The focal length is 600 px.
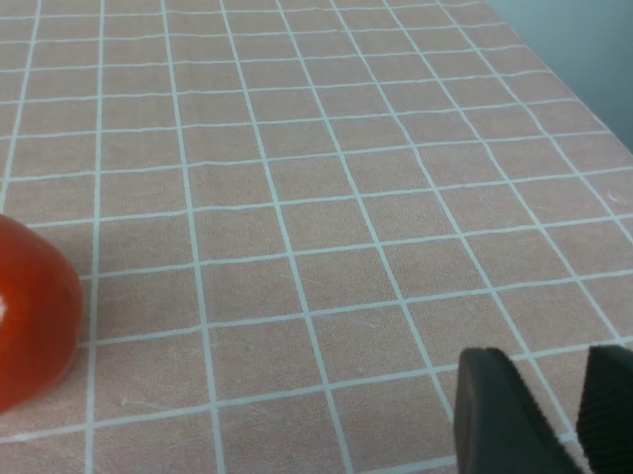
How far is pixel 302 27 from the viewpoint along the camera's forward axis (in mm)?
468

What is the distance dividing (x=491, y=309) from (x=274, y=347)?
0.357ft

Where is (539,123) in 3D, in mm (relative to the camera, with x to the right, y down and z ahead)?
(151, -77, 412)

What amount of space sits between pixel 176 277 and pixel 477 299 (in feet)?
0.48

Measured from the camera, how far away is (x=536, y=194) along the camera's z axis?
35.9 centimetres

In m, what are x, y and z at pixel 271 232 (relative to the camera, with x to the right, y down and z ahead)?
(-0.023, -0.002, 0.313)

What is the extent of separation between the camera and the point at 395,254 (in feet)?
1.02

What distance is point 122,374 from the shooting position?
24.6 centimetres

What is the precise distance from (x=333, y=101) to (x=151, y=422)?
0.25 metres

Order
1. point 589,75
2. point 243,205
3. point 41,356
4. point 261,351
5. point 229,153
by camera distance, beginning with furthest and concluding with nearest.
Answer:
point 589,75, point 229,153, point 243,205, point 261,351, point 41,356

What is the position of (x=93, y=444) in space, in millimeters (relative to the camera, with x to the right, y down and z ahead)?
(-84, 79, 224)

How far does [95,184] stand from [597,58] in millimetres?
577

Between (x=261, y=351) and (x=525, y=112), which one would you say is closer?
(x=261, y=351)

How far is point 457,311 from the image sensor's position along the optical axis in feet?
0.95

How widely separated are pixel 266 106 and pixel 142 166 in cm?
9.6

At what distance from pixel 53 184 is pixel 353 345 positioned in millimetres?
188

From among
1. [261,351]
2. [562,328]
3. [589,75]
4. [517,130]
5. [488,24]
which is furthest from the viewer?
[589,75]

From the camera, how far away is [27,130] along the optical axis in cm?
35.8

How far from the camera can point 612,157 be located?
1.297 feet

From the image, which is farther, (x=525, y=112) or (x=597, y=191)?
(x=525, y=112)

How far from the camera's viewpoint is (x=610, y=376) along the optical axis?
102 mm

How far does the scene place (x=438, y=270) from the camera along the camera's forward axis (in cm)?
30.7

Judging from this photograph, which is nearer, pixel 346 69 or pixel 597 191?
pixel 597 191
